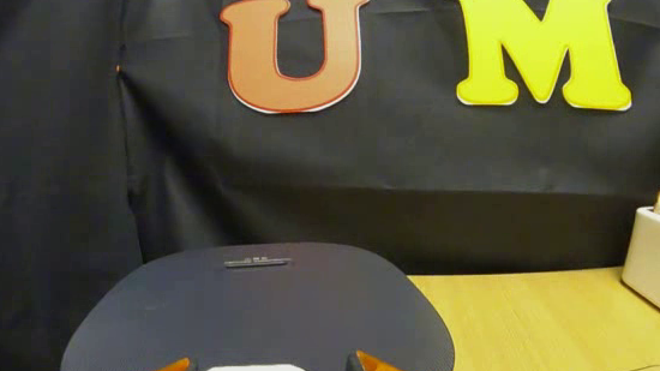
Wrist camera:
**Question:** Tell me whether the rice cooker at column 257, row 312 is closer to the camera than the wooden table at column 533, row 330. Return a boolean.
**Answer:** true

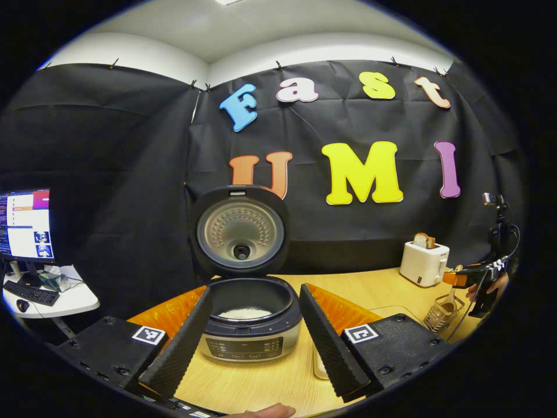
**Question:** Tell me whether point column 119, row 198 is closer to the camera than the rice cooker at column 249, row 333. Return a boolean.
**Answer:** false

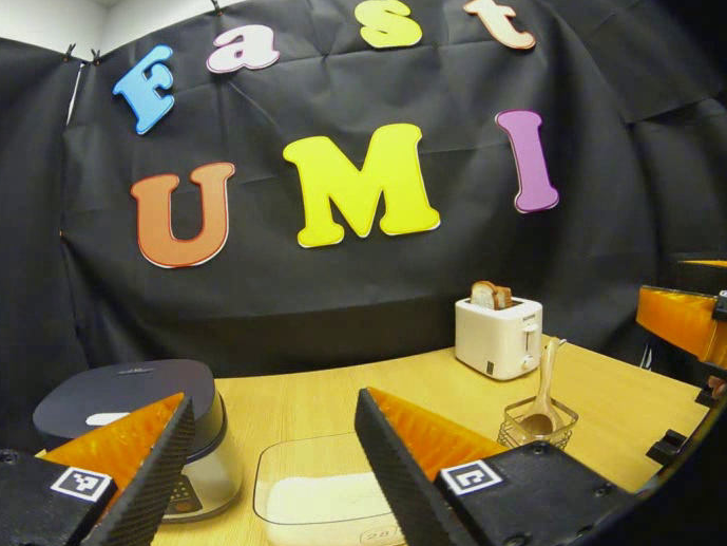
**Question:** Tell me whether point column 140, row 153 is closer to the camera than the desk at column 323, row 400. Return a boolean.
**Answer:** false

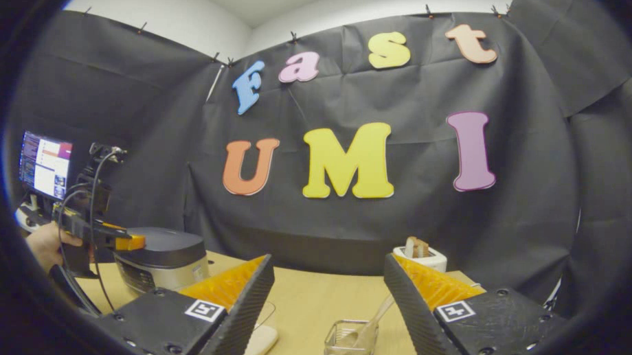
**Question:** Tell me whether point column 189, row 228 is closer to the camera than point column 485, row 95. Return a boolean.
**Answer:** false

